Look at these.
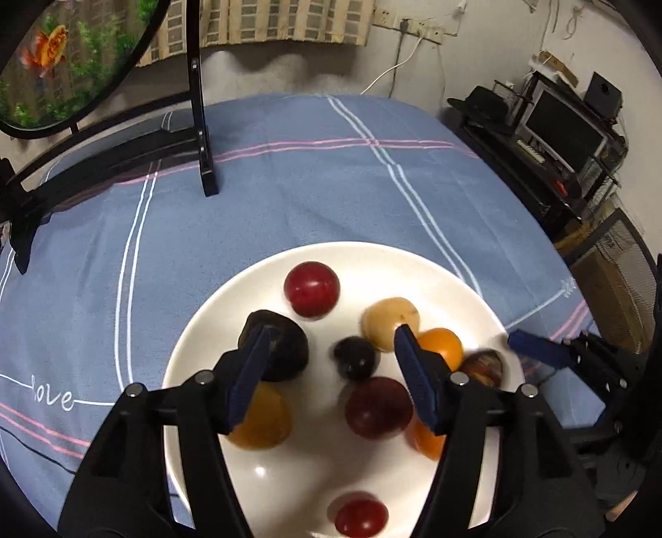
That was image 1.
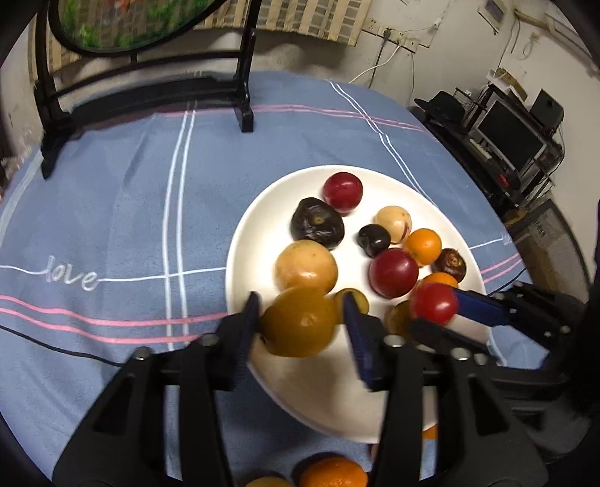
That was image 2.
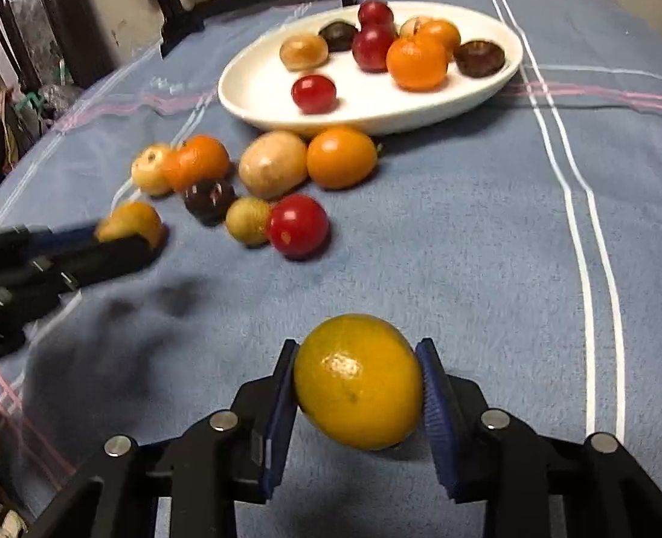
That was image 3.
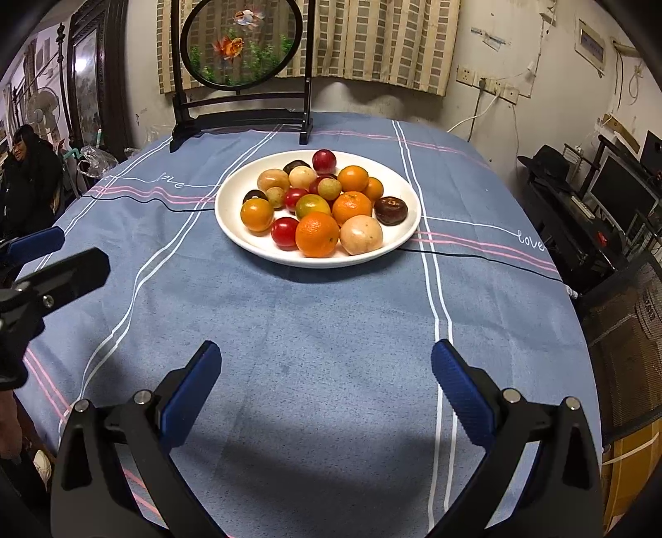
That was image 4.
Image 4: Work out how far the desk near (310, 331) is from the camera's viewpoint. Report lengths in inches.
The depth is 8.2 inches.

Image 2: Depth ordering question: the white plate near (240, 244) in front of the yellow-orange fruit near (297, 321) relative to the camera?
no

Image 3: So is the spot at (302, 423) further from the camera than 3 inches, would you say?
yes

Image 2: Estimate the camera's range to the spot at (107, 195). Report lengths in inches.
Looks like 7.0 inches.

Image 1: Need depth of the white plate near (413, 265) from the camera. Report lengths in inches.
Looks like 7.6 inches.

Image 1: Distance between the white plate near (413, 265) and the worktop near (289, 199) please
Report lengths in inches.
It's about 5.6 inches.

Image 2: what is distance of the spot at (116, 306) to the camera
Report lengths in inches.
5.3 inches, roughly.

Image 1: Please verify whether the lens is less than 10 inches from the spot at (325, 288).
yes

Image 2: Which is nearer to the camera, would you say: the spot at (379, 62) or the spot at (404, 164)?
It's the spot at (404, 164).

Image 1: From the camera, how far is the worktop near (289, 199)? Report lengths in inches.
10.1 inches.

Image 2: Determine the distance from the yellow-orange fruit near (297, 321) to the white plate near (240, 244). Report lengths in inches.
Somewhere around 3.1 inches.

